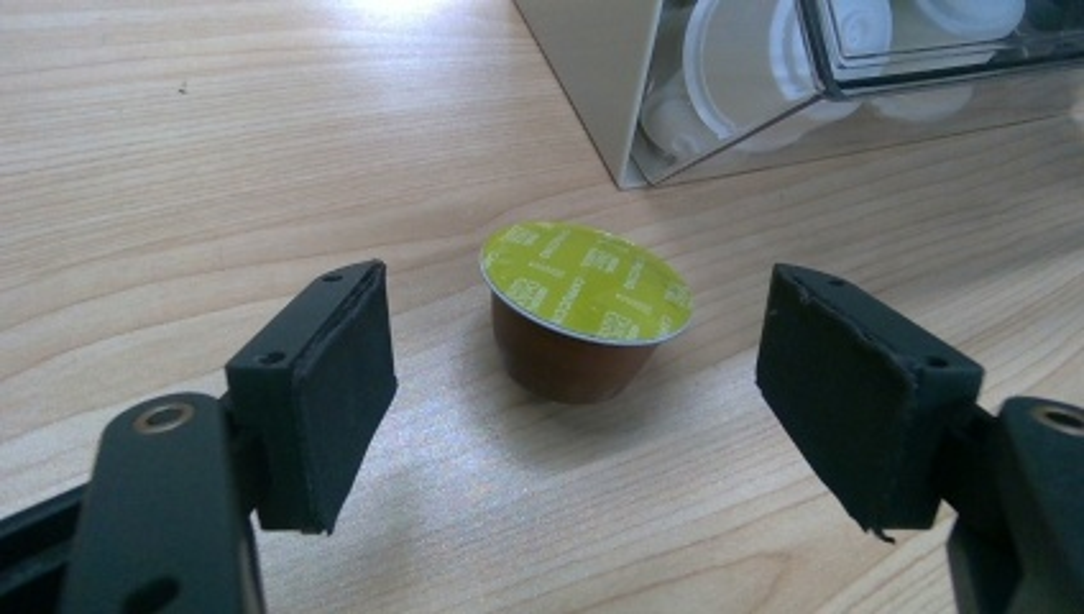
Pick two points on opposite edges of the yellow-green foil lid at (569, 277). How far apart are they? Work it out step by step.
Real span ≈ 4.7 cm
Edge pixels: (485, 249), (689, 317)
Span in pixels = √((689 - 485)² + (317 - 249)²) = 215 px
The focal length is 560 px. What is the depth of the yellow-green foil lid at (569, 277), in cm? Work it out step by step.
Distance from the camera = focal length × real span / span in pixels = 560 × 4.7 / 215 = 12.2 cm
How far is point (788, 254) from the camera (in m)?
0.198
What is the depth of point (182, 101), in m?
0.189
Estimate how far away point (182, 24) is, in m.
0.207
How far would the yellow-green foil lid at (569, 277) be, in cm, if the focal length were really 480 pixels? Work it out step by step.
Distance from the camera = focal length × real span / span in pixels = 480 × 4.7 / 215 = 10.5 cm
